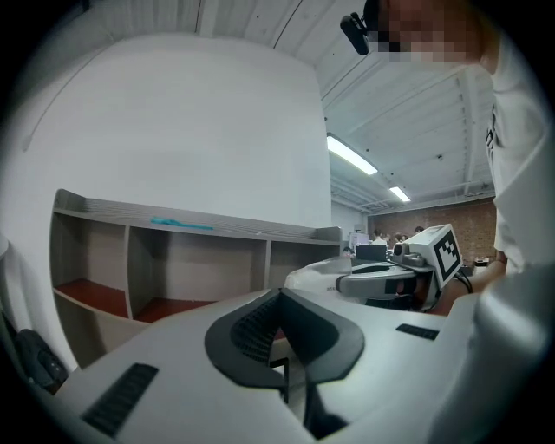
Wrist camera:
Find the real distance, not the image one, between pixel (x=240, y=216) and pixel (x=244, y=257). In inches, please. about 5.2 inches
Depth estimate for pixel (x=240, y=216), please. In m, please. about 0.419 metres
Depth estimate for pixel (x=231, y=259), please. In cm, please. about 38.7 centimetres
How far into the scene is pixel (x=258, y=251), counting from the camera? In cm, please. about 36.0 centimetres
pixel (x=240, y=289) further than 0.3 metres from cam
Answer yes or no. yes
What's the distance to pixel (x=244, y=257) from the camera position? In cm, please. about 40.5 centimetres
